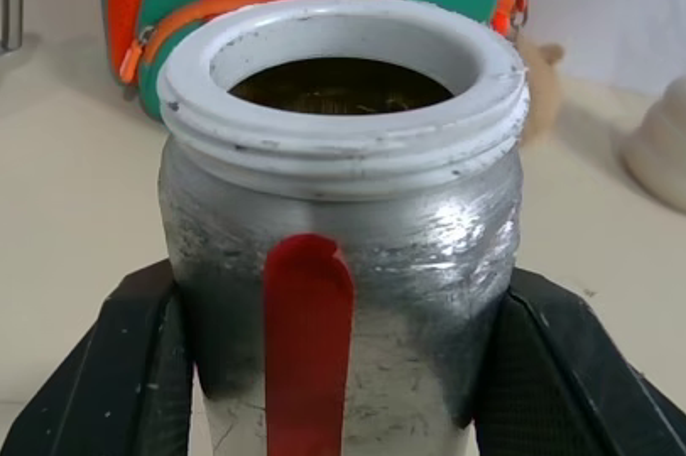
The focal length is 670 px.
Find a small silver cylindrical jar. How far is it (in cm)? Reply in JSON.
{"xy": [413, 191], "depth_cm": 6.4}
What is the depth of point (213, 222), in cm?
7.1
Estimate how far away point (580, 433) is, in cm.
6.2
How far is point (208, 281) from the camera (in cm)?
7.6
